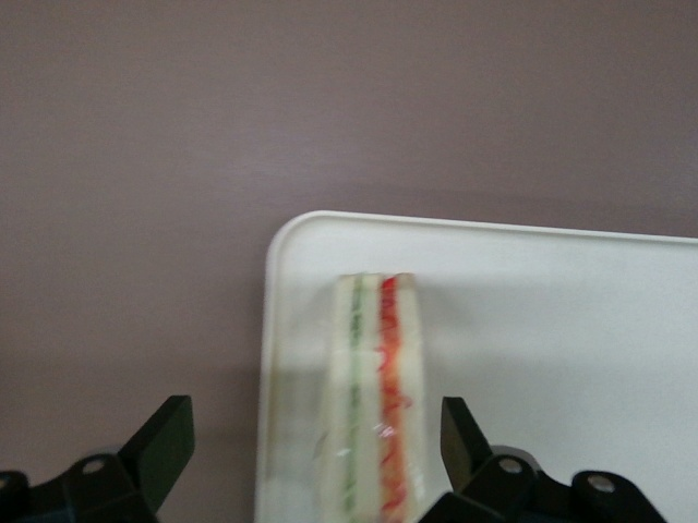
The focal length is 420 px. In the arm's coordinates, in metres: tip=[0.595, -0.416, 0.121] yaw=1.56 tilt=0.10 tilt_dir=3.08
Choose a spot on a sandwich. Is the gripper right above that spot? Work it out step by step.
Sandwich: pixel (371, 404)
Where the gripper would land: (327, 358)
Offset right in the image ≈ 0.022 m
Offset up in the image ≈ -0.018 m
Image right, in the arm's axes = (cos(yaw), sin(yaw)) = (cos(1.56), sin(1.56)) = (0.011, 1.000)
Image up, in the arm's axes = (-sin(yaw), cos(yaw)) = (-1.000, 0.011)
Move = offset right · image right + offset up · image up = 0.022 · (0.011, 1.000) + (-0.018) · (-1.000, 0.011) = (0.018, 0.022) m
New position = tip + move = (0.595, -0.416) + (0.018, 0.022) = (0.613, -0.394) m
Length of the move = √(0.018² + 0.022²) = 0.028 m
Lined up (within 0.02 m)? 0.028 ≥ 0.02, so no
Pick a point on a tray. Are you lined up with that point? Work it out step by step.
Tray: pixel (567, 339)
Where the gripper would land: (327, 358)
Offset right in the image ≈ 0.158 m
Offset up in the image ≈ -0.006 m (measured in the arm's xy plane; from this camera angle, the point appears above the landing spot)
Image right, in the arm's axes = (cos(yaw), sin(yaw)) = (cos(1.56), sin(1.56)) = (0.011, 1.000)
Image up, in the arm's axes = (-sin(yaw), cos(yaw)) = (-1.000, 0.011)
Move = offset right · image right + offset up · image up = 0.158 · (0.011, 1.000) + (-0.006) · (-1.000, 0.011) = (0.008, 0.158) m
New position = tip + move = (0.595, -0.416) + (0.008, 0.158) = (0.603, -0.258) m
Length of the move = √(0.008² + 0.158²) = 0.158 m
Lined up (within 0.02 m)? 0.158 ≥ 0.02, so no
